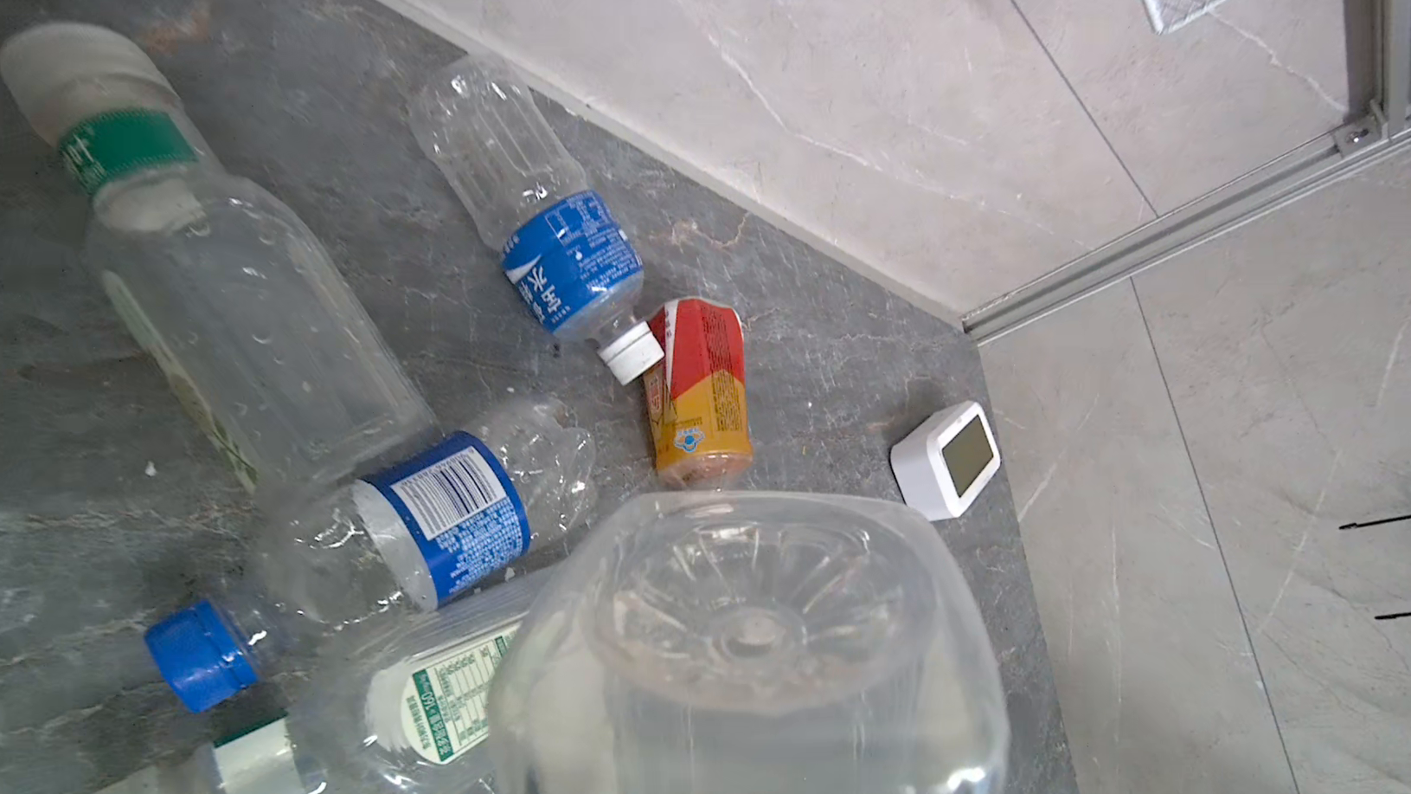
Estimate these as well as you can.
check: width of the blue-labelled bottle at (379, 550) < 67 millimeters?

Yes.

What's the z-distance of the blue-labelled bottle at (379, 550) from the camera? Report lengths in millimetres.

~205 millimeters.

